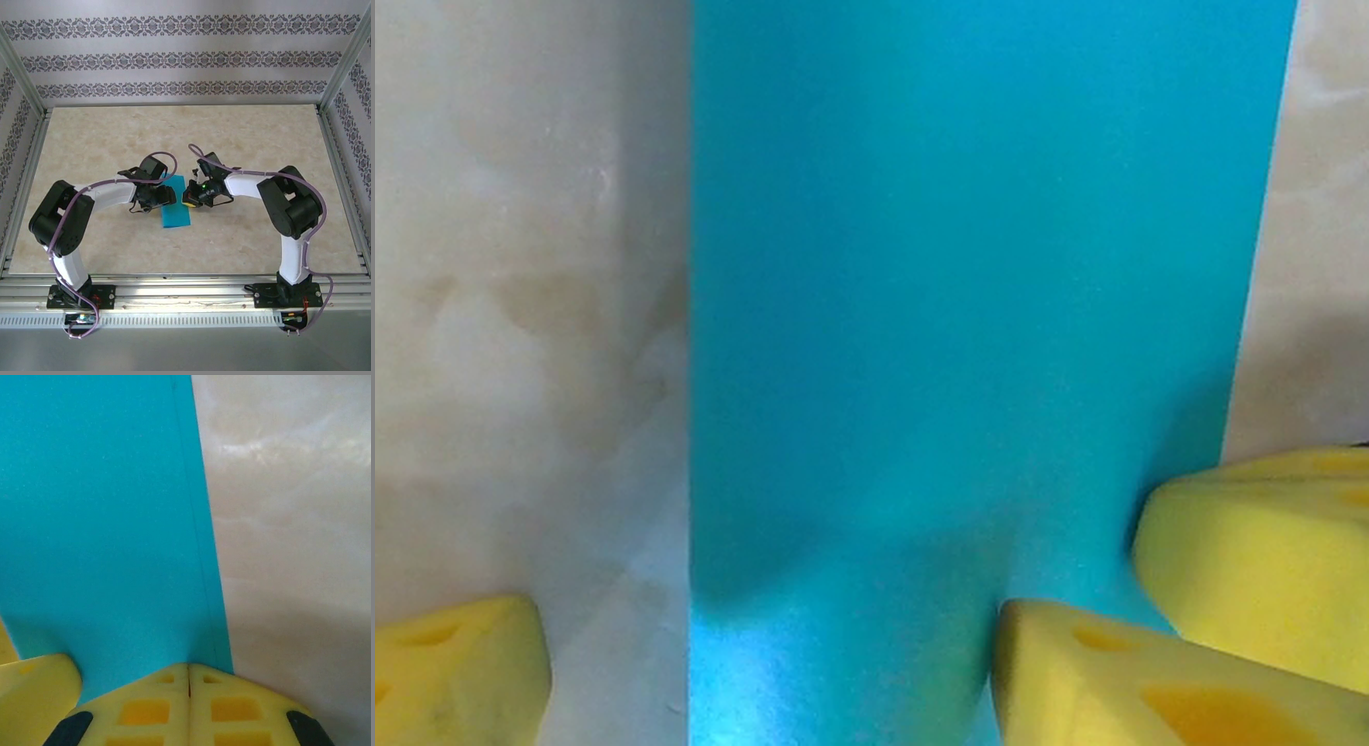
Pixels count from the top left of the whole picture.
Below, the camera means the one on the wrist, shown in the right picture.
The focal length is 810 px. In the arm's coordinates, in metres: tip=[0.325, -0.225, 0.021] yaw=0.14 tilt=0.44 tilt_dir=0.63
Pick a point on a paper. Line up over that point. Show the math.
Paper: at (981, 252)
Going straight down, the gripper lands at: (755, 621)
Error right in the image ≈ 0.028 m
Error up in the image ≈ 0.043 m
Image right, in the arm's axes = (cos(yaw), sin(yaw)) = (cos(0.14), sin(0.14)) = (0.990, 0.140)
Image up, in the arm's axes = (-sin(yaw), cos(yaw)) = (-0.140, 0.990)
Move = error right × image right + error up × image up = 0.028 × (0.990, 0.140) + 0.043 × (-0.140, 0.990) = (0.022, 0.046) m
Goal = tip + move = (0.325, -0.225) + (0.022, 0.046) = (0.347, -0.179) m
Length of the move = √(0.022² + 0.046²) = 0.051 m
Lined up before moving (within 0.02 m)? 0.051 ≥ 0.02, so no
